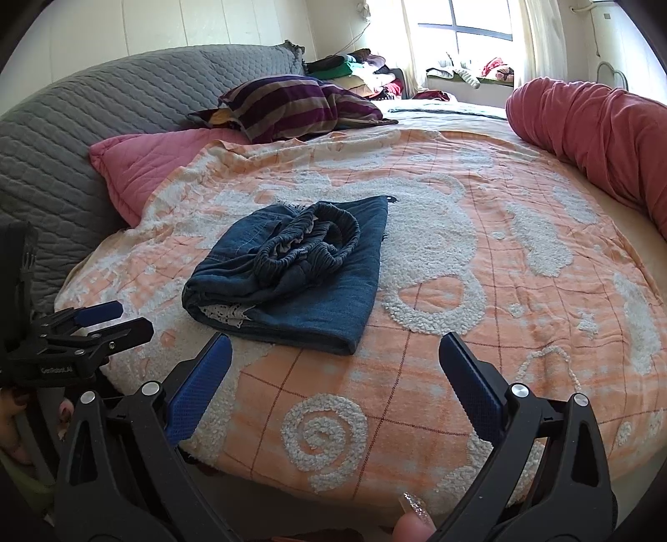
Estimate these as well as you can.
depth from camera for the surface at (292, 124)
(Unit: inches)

Close to 28.2 inches.

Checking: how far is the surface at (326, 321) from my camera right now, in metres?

Somewhere near 0.197 metres.

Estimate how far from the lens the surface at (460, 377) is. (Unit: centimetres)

About 8.5 centimetres.

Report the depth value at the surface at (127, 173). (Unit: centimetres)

It's 48.1 centimetres away.

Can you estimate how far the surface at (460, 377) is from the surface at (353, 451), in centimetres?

Estimated: 10.3 centimetres.

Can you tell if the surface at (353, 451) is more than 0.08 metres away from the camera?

yes

